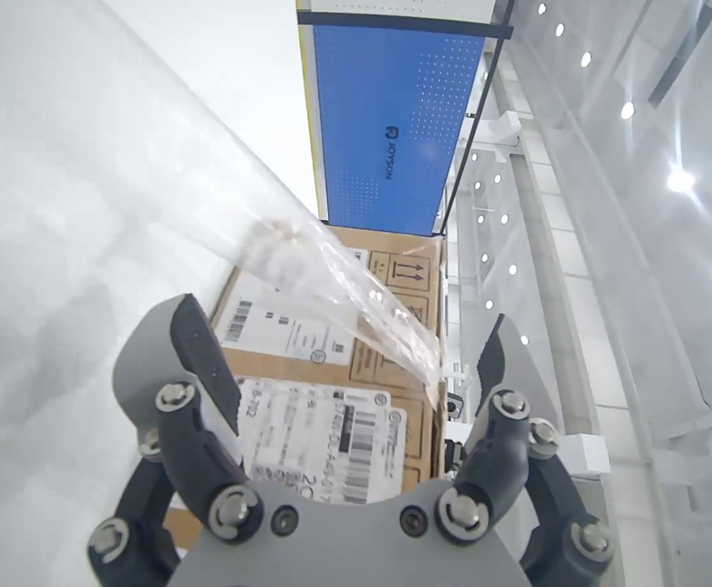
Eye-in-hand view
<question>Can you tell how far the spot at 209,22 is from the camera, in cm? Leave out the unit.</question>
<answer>17.5</answer>
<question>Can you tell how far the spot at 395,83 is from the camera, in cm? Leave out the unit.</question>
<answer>182.2</answer>
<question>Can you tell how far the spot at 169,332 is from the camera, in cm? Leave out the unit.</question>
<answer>8.5</answer>
